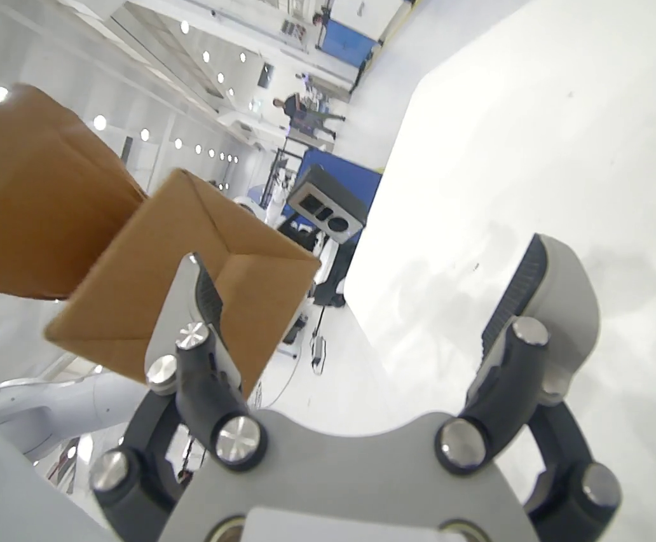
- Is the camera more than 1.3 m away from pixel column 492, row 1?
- Yes.
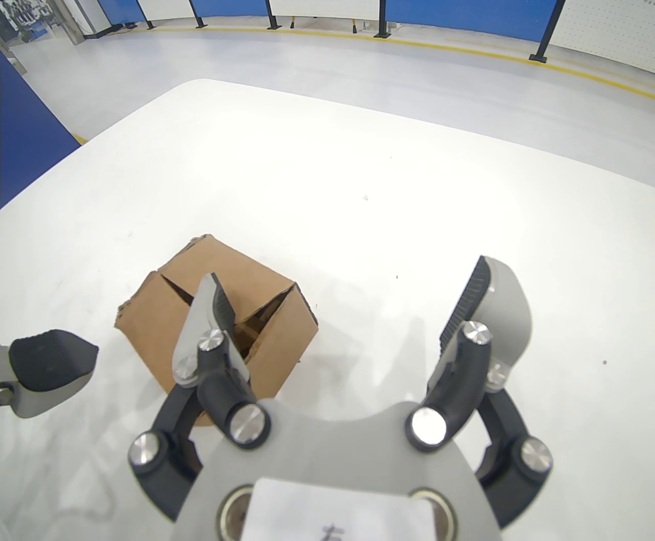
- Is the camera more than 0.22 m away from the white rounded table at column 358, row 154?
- Yes.
